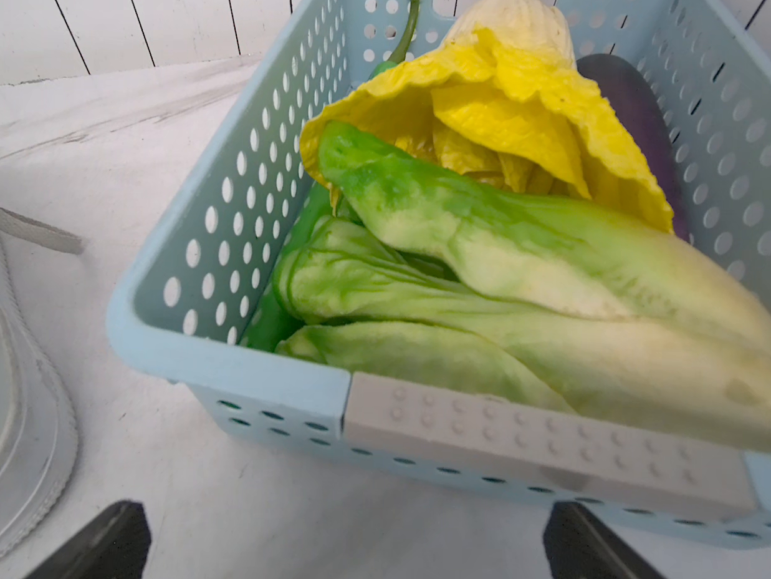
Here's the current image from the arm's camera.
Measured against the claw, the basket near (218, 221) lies left.
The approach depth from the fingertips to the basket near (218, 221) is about 3 in.
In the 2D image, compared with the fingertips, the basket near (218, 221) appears higher.
